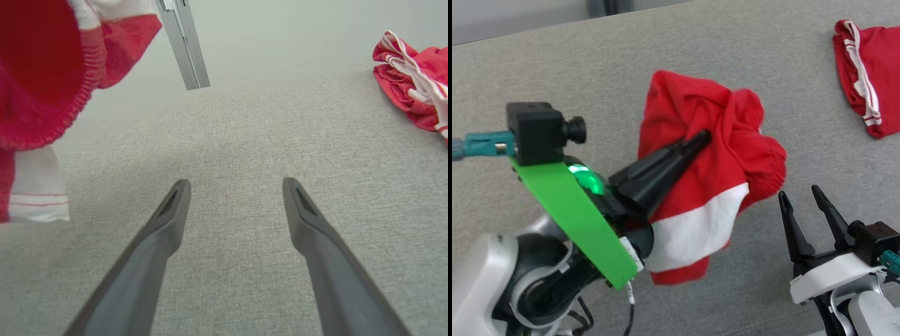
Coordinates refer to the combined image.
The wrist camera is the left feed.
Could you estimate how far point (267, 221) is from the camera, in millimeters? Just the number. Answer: 170
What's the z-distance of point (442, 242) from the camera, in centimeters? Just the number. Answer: 13.5
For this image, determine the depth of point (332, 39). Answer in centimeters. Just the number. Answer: 60.9
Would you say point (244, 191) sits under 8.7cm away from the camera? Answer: no
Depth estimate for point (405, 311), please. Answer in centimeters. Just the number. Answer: 11.7
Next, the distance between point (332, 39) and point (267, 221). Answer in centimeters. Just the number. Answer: 64.0
